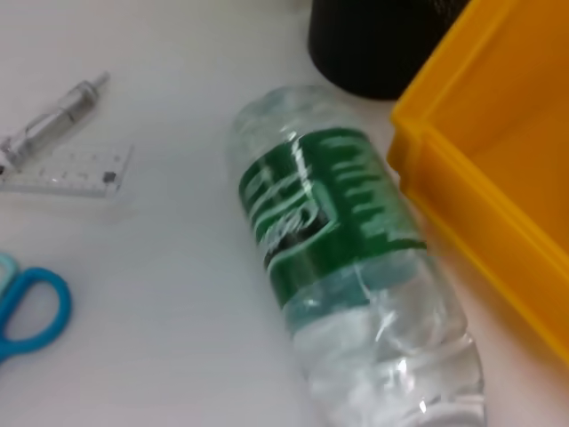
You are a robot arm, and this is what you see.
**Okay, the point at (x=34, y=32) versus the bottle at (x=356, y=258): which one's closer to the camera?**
It looks like the bottle at (x=356, y=258) is nearer.

